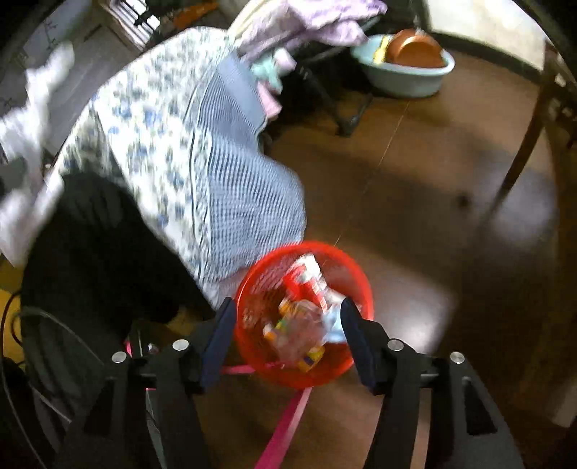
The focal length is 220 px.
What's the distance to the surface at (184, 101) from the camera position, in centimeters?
24.5
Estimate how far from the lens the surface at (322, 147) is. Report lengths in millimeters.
640
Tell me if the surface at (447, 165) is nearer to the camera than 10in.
Nope.
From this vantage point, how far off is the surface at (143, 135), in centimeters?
16.3
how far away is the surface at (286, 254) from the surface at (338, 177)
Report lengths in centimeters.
33.8
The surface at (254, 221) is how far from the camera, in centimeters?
31.4
